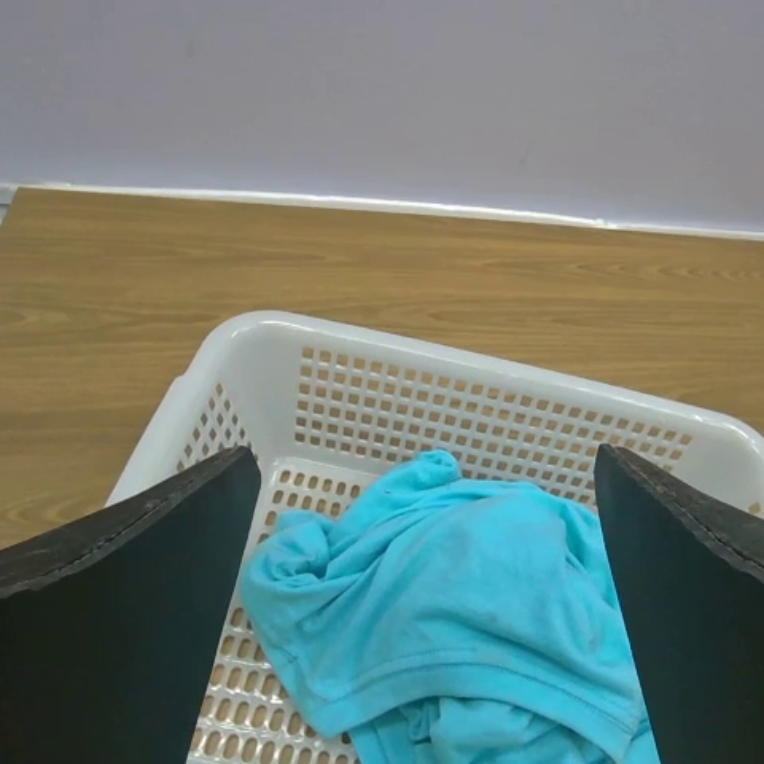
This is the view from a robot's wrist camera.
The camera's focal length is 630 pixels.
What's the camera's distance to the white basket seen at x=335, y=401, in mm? 393
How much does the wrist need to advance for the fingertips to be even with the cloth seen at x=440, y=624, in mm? 21
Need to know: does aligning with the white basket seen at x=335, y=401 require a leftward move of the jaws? yes
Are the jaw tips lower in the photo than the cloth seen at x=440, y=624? no
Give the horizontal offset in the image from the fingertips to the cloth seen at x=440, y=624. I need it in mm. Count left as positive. -1
